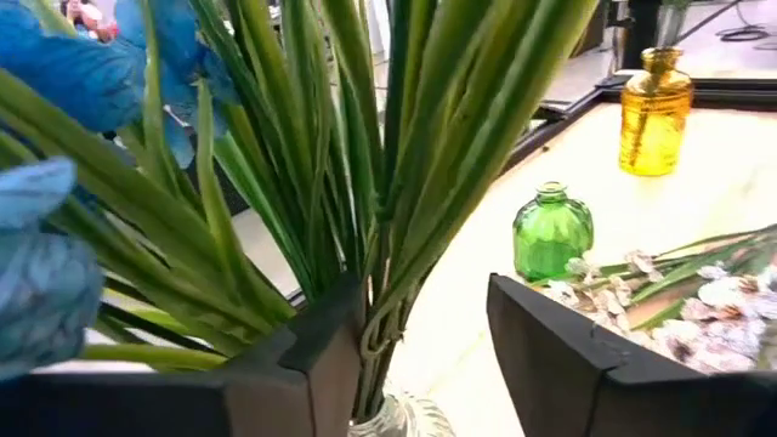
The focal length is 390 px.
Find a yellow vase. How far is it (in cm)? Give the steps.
Pixel: (657, 96)
Edge pixels: (654, 175), (659, 48)
Apparent size = sqrt((659 - 654)**2 + (175 - 48)**2) = 127 px
Real size ~ 13.2 cm
Depth = focal length * real size / apparent size = 390 * 13.2 / 127 = 40.5 cm
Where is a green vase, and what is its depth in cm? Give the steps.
Pixel: (554, 222)
Edge pixels: (516, 270), (580, 201)
Apparent size = sqrt((580 - 516)**2 + (270 - 201)**2) = 94 px
Real size ~ 7.8 cm
Depth = focal length * real size / apparent size = 390 * 7.8 / 94 = 32.4 cm
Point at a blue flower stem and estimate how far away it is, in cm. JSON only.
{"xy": [190, 358], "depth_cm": 9.7}
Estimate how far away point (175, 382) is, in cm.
3.4
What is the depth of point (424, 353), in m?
0.30
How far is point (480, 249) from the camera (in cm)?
38.8
